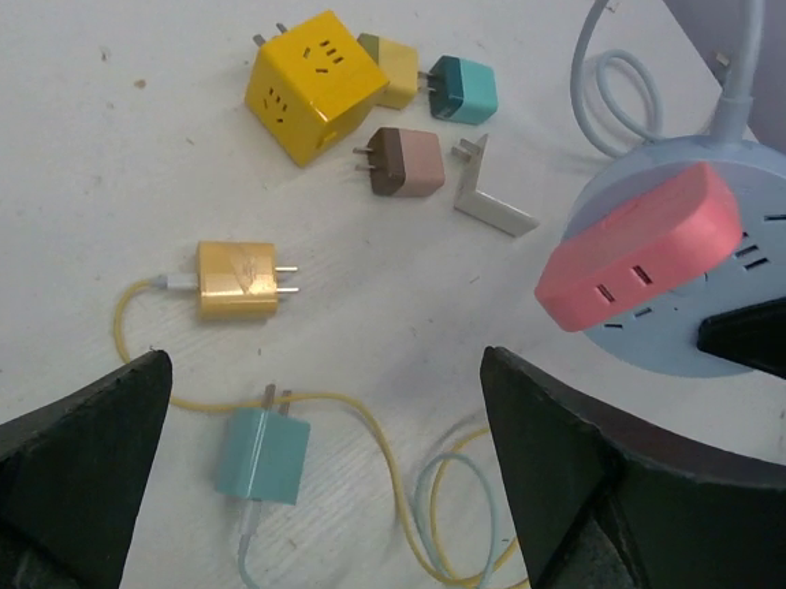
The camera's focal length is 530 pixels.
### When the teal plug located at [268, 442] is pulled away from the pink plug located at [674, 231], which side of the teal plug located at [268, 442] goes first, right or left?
Left.

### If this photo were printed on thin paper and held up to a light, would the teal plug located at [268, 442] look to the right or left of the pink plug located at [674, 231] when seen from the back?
Right.

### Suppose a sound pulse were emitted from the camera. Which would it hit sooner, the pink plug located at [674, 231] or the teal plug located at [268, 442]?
The pink plug.

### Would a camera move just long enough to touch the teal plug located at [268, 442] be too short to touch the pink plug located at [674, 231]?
No.

